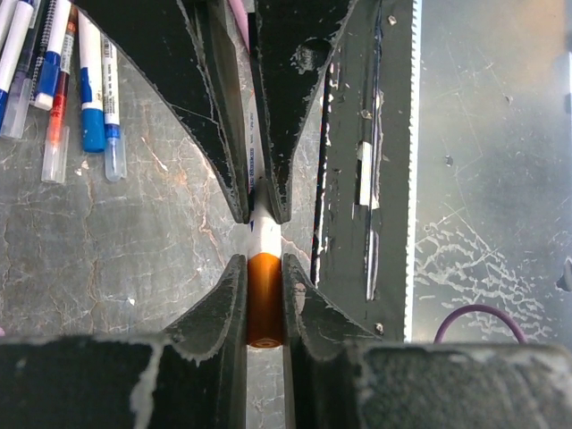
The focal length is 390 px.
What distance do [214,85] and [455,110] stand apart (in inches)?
18.73

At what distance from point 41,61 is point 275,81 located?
10.42 inches

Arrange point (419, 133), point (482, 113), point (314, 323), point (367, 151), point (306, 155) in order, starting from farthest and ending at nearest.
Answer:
1. point (482, 113)
2. point (419, 133)
3. point (367, 151)
4. point (306, 155)
5. point (314, 323)

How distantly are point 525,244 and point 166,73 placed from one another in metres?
0.578

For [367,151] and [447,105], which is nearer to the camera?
[367,151]

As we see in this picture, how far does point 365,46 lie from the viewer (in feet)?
1.436

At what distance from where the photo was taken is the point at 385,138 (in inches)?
17.13

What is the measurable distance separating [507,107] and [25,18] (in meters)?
0.574

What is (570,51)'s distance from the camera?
2.154ft

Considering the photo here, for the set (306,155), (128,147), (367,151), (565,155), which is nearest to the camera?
(128,147)

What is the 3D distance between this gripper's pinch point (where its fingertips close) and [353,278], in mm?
262

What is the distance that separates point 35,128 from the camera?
10.79 inches

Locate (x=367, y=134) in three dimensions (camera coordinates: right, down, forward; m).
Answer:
(0.089, -0.087, 0.425)

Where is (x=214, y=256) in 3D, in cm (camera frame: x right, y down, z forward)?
(-6.1, 3.6, 33.0)

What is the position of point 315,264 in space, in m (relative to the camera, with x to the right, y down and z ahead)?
(0.029, 0.049, 0.377)

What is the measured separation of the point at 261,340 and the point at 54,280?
21.9cm

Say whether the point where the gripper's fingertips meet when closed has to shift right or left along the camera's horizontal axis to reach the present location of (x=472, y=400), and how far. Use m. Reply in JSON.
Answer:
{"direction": "right", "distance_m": 0.023}

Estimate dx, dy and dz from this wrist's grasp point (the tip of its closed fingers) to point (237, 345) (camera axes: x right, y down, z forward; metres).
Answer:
(-0.003, 0.009, -0.067)

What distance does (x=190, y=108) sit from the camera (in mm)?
98

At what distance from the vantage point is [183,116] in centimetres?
10.0

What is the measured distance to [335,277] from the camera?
1.265ft

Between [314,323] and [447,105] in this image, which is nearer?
[314,323]

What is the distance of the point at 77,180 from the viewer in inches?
11.18

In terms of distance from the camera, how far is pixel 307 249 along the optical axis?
0.374 m

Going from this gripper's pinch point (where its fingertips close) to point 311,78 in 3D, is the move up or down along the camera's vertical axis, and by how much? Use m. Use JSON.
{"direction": "up", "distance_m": 0.051}

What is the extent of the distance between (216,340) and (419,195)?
41.6 centimetres

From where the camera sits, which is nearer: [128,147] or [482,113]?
[128,147]
